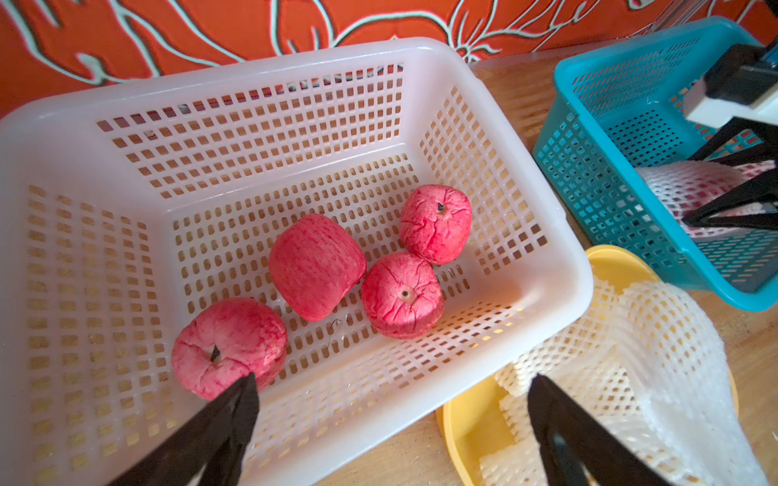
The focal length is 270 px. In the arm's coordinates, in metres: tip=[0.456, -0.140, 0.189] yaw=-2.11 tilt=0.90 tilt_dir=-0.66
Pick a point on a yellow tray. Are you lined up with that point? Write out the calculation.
Yellow tray: pixel (471, 422)
Where the gripper would land if lowered straight down: (372, 378)
Gap right in the image ≈ 0.095 m
Gap up in the image ≈ -0.036 m
Image right, in the arm's axes = (cos(yaw), sin(yaw)) = (cos(-2.11), sin(-2.11)) = (-0.513, -0.858)
Image up, in the arm's axes = (-sin(yaw), cos(yaw)) = (0.858, -0.513)
Move = gap right * image right + gap up * image up = 0.095 * (-0.513, -0.858) + (-0.036) * (0.858, -0.513) = (-0.080, -0.063) m
Target = tip + move = (0.456, -0.140) + (-0.080, -0.063) = (0.376, -0.203) m
Length of the move = sqrt((-0.080)^2 + (-0.063)^2) = 0.102 m
Lined up (within 0.02 m)? 0.102 >= 0.02, so no
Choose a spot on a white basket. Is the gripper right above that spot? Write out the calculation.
White basket: pixel (158, 177)
Where the gripper would land if lowered straight down: (372, 378)
Gap right in the image ≈ -0.194 m
Gap up in the image ≈ 0.152 m
Image right, in the arm's axes = (cos(yaw), sin(yaw)) = (cos(-2.11), sin(-2.11)) = (-0.513, -0.858)
Image up, in the arm's axes = (-sin(yaw), cos(yaw)) = (0.858, -0.513)
Move = gap right * image right + gap up * image up = -0.194 * (-0.513, -0.858) + 0.152 * (0.858, -0.513) = (0.230, 0.088) m
Target = tip + move = (0.456, -0.140) + (0.230, 0.088) = (0.686, -0.052) m
Length of the move = sqrt(0.230^2 + 0.088^2) = 0.246 m
Lined up (within 0.02 m)? 0.246 >= 0.02, so no
